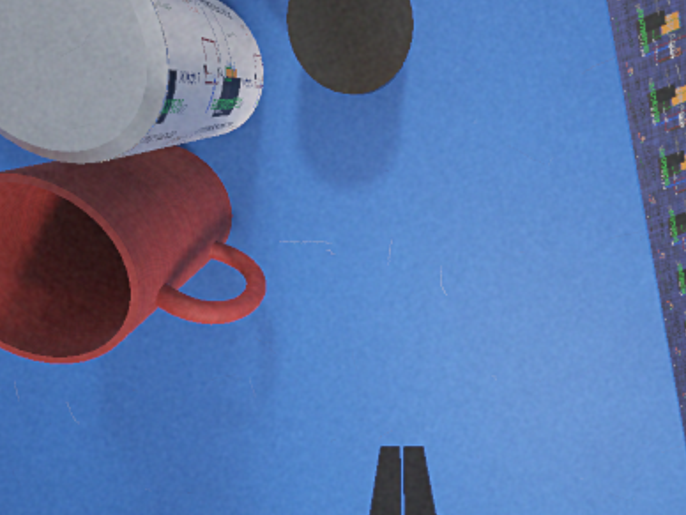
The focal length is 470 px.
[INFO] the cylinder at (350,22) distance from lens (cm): 20.0
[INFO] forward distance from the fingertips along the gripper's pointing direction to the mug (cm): 10.2
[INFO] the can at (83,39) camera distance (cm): 13.2
